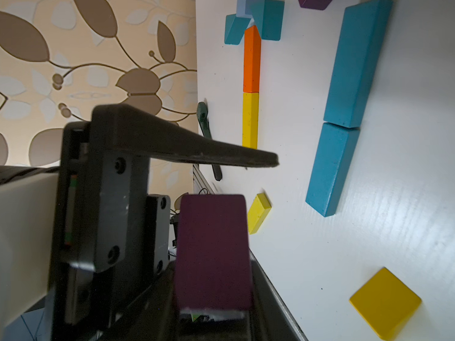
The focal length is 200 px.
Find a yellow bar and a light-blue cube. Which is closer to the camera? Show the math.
Yellow bar: pixel (251, 96), depth ≈ 31.3 cm
Light-blue cube: pixel (337, 140), depth ≈ 18.8 cm
Compare the depths: 18.8 < 31.3
Closer: light-blue cube
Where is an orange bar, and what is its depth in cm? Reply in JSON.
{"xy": [251, 35], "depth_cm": 29.6}
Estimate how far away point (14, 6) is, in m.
0.497
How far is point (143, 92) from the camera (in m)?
0.653
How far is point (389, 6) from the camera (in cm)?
14.8
